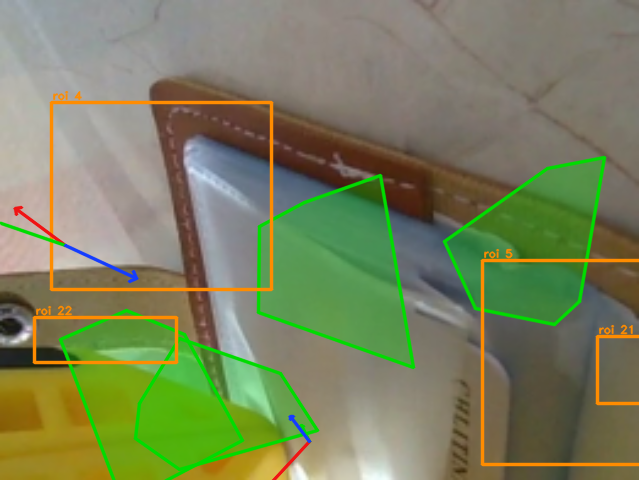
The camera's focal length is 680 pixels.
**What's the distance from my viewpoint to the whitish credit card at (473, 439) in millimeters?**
Approx. 74 mm

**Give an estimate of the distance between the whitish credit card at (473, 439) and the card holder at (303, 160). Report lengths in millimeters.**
Approx. 41 mm

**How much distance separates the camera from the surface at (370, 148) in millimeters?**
Approx. 82 mm

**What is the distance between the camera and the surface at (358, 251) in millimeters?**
Approx. 79 mm

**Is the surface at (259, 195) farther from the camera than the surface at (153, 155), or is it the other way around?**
The surface at (153, 155)

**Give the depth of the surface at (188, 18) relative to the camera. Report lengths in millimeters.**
Approx. 105 mm

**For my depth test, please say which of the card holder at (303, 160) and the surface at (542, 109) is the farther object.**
The card holder at (303, 160)

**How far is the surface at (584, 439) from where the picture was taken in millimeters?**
Approx. 68 mm

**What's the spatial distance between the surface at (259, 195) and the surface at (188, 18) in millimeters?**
Approx. 32 mm

